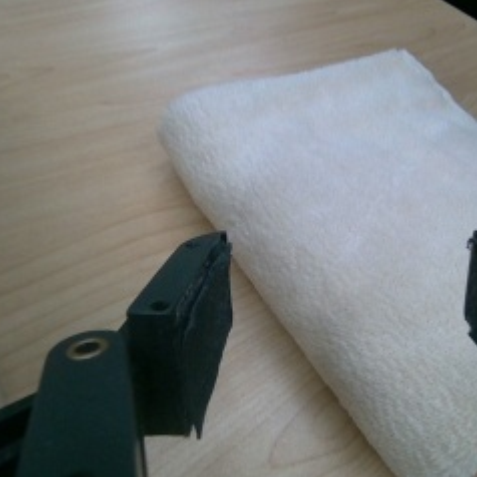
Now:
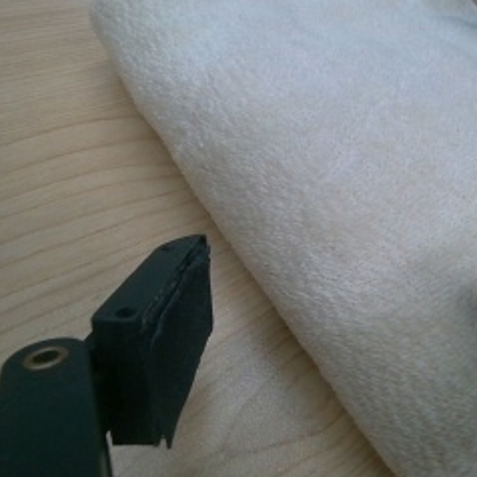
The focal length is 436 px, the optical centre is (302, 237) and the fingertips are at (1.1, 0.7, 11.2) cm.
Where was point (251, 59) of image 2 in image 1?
[281, 167]
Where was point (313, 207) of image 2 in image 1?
[331, 280]
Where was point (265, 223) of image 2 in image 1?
[296, 292]
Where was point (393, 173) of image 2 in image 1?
[388, 252]
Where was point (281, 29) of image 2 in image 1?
[302, 140]
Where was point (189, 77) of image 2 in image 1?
[236, 183]
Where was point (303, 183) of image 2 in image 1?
[323, 262]
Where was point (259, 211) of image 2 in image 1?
[292, 283]
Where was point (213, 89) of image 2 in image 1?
[254, 192]
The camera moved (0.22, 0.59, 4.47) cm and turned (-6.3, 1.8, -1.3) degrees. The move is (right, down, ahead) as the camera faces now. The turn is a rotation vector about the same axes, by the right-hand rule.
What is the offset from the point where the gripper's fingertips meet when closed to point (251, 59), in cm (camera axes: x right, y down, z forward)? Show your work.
Match in image 1: (281, 167)
Lens distortion: small
Without the rotation = (281, 167) rotated by (6.3, -1.8, 1.3) degrees = (269, 116)
Parallax in y = 116 - 59 = 57 px
Pixels from centre = 116 - 237 = -121 px
Depth = (focal length · move down - pixels from centre · move ahead) / parallax = (436 · 0.59 - (-121) · 4.47) / 57 = (257.24 - (-540.87)) / 57 = 798.11 / 57 = 14.0 cm
Right of the camera = (x - centre x) · depth / focal length = (251 - 302) · 14.0 / 436 = -1.6 cm
Down from the camera = (y - centre y) · depth / focal length = (59 - 237) · 14.0 / 436 = -5.7 cm
From the fingertips = (right, down, depth) - fingertips = (-1.6, -5.7, 14.0) - (1.1, 0.7, 11.2) = (-2.7, -6.4, 2.8) cm
Between the fingers? no
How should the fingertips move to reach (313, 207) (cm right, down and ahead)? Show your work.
Match in image 1: (331, 280)
Lens distortion: small
Without the rotation = (331, 280) rotated by (6.3, -1.8, 1.3) degrees = (317, 232)
Parallax in y = 232 - 207 = 25 px
Pixels from centre = 232 - 237 = -5 px
Depth = (focal length · move down - pixels from centre · move ahead) / parallax = (436 · 0.59 - (-5) · 4.47) / 25 = (257.24 - (-22.35)) / 25 = 279.59 / 25 = 11.2 cm
Right of the camera = (x - centre x) · depth / focal length = (313 - 302) · 11.2 / 436 = 0.3 cm
Down from the camera = (y - centre y) · depth / focal length = (207 - 237) · 11.2 / 436 = -0.8 cm
From the fingertips = (right, down, depth) - fingertips = (0.3, -0.8, 11.2) - (1.1, 0.7, 11.2) = (-0.8, -1.5, 0.0) cm
Between the fingers? maybe
